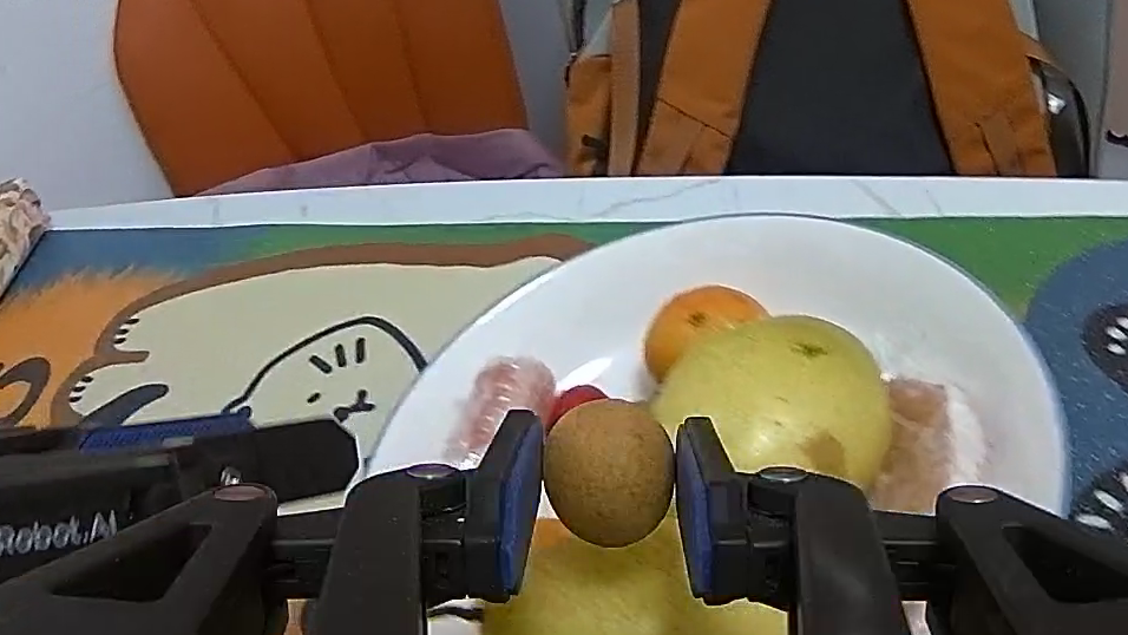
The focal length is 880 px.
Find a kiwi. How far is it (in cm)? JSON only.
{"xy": [607, 472], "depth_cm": 12.6}
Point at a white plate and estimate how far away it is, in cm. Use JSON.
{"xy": [1002, 340], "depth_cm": 24.2}
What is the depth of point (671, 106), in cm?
61.3
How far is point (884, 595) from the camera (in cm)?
7.0
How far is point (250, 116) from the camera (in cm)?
103.8
